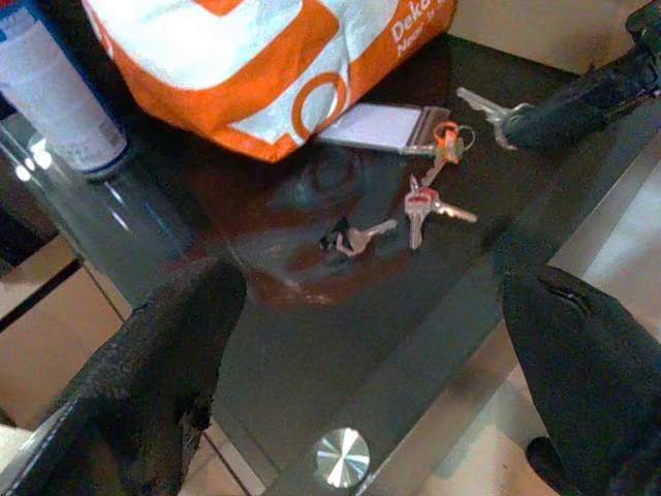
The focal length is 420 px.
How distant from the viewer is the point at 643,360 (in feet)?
0.211

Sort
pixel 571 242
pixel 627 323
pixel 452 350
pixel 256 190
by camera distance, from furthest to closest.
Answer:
1. pixel 256 190
2. pixel 571 242
3. pixel 452 350
4. pixel 627 323

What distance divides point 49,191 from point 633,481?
19.37 inches

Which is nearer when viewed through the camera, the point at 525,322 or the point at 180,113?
the point at 525,322

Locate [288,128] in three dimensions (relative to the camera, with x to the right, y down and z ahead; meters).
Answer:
(-0.035, -0.096, 0.334)

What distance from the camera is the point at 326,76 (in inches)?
12.83

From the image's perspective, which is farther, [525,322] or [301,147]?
[301,147]

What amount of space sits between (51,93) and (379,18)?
0.267 metres

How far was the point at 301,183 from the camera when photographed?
358mm

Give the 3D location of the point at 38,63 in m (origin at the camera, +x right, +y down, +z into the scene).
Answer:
(-0.222, -0.141, 0.318)

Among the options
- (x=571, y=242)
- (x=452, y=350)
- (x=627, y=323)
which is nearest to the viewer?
(x=627, y=323)

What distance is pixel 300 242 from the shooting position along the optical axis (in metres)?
0.326

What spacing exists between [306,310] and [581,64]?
0.316m

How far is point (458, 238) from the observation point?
0.992 feet

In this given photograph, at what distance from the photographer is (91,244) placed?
0.371 metres

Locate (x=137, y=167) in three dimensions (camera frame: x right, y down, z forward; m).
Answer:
(-0.189, -0.079, 0.410)

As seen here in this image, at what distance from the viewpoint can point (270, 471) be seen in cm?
24.9

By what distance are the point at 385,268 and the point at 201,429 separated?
23.2 centimetres

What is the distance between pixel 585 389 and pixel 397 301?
0.215m

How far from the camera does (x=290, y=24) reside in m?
0.282

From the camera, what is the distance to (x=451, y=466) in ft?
2.246

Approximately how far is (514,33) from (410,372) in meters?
0.324

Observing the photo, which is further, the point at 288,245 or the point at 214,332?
the point at 288,245
